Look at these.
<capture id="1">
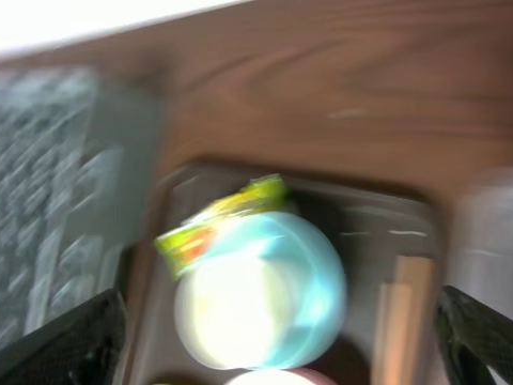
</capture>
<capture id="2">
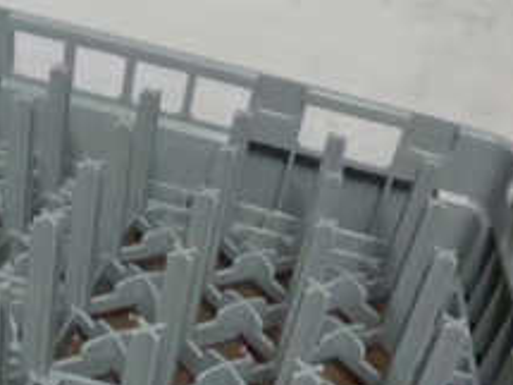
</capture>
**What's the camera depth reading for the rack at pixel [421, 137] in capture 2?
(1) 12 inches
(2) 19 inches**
(2) 19 inches

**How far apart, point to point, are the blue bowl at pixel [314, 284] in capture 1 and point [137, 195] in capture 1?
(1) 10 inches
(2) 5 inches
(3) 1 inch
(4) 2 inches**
(1) 10 inches

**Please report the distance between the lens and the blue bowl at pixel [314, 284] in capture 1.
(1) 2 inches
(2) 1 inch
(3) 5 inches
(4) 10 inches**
(4) 10 inches

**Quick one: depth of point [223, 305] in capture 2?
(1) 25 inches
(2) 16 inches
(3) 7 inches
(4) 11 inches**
(2) 16 inches

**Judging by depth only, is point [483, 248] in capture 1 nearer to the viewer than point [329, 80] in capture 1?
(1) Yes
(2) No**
(1) Yes

